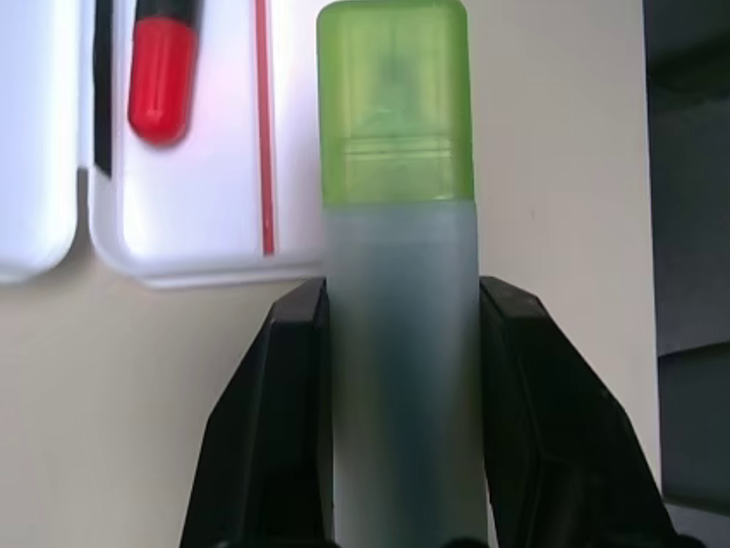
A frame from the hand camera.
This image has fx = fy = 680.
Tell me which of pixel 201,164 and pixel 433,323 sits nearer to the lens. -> pixel 433,323
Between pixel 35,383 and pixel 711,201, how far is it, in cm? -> 89.9 cm
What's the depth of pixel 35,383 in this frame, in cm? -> 18.9 cm
